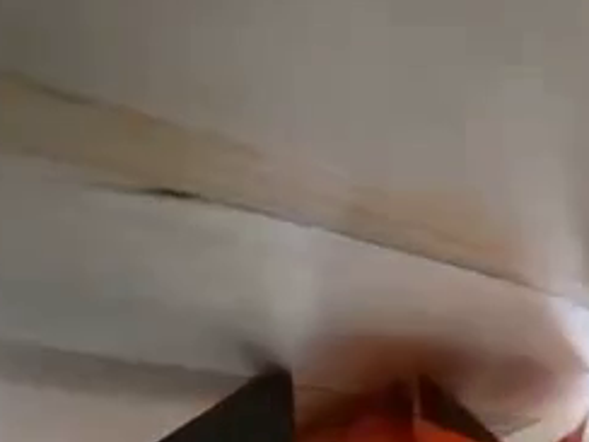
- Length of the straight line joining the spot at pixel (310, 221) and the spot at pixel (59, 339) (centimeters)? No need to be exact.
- 4 centimetres
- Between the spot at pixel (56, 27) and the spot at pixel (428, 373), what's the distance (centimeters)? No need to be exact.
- 7 centimetres
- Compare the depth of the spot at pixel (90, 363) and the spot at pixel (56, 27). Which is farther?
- the spot at pixel (90, 363)
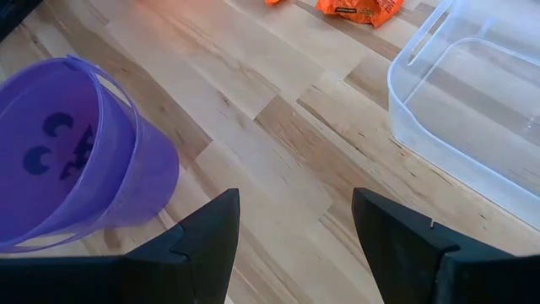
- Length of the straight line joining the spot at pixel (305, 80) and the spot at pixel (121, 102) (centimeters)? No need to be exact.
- 17 centimetres
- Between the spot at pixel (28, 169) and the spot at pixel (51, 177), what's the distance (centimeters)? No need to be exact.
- 2 centimetres
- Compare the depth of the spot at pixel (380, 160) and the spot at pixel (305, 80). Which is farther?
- the spot at pixel (305, 80)
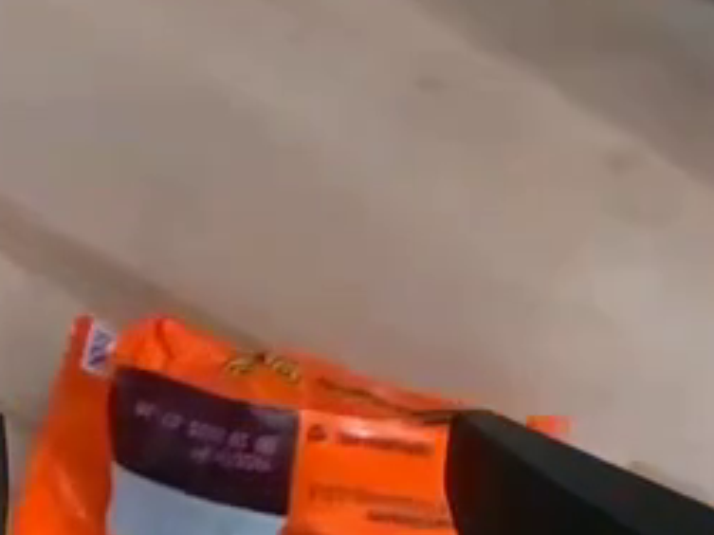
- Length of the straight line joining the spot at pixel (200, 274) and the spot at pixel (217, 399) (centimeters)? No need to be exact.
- 3 centimetres
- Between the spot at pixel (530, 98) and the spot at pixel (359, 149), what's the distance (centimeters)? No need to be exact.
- 3 centimetres
